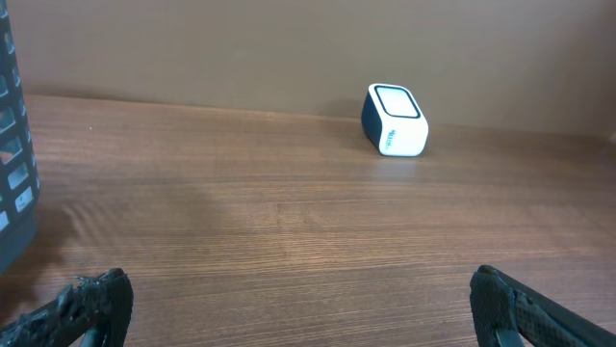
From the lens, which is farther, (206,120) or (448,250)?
(206,120)

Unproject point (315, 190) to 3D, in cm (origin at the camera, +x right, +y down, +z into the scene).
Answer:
(0.8, 2.1, 41.6)

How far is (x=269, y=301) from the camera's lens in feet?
0.88

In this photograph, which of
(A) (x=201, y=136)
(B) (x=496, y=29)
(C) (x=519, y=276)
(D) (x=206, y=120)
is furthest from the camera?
(B) (x=496, y=29)

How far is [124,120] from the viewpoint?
490 mm

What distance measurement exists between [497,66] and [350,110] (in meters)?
0.32

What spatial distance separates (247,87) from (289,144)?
154 millimetres

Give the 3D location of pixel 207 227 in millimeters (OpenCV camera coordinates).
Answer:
(-107, 56, 328)

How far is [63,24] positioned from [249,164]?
36.5cm

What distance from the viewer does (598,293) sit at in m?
0.34

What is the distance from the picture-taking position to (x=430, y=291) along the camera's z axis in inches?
12.08

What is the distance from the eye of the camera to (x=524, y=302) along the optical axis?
0.228 feet

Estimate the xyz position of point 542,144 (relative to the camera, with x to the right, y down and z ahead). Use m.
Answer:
(0.537, -0.070, 0.711)

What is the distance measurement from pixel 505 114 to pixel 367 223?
55.6 centimetres

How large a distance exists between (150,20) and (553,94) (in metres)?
0.85

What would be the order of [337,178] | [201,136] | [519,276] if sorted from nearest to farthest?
[519,276], [337,178], [201,136]

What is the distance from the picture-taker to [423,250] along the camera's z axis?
35.4 centimetres

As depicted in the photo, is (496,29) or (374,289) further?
(496,29)

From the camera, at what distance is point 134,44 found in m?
0.51

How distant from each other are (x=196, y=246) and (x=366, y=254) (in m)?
0.17

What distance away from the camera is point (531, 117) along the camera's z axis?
741mm

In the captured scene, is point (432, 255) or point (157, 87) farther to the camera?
point (157, 87)

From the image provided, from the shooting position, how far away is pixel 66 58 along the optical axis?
0.50 metres
